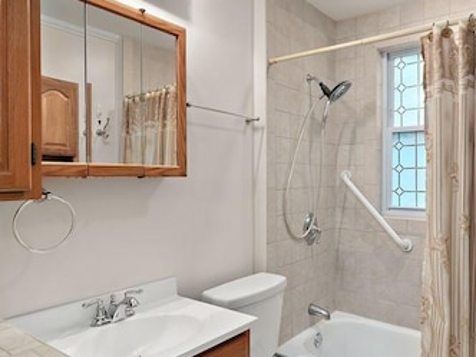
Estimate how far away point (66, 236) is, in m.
1.324
